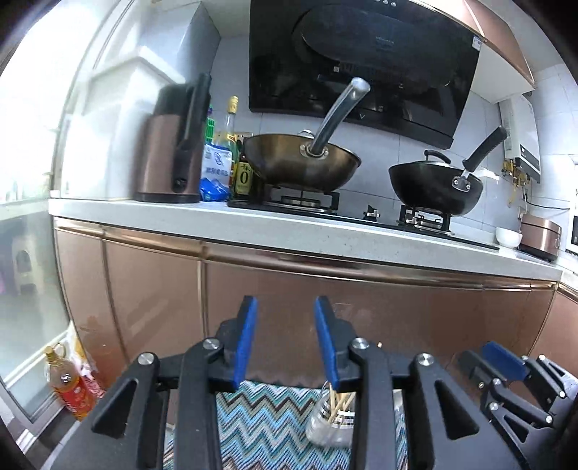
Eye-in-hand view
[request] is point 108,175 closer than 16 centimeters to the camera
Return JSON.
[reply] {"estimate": false}
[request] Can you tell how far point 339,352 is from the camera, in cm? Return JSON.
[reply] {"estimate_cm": 7.5}
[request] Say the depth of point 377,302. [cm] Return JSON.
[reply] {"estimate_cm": 34.4}
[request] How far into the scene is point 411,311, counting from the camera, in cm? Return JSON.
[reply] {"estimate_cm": 34.5}
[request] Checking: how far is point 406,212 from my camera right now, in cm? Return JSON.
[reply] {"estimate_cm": 61.9}
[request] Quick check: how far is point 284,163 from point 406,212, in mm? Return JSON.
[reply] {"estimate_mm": 410}
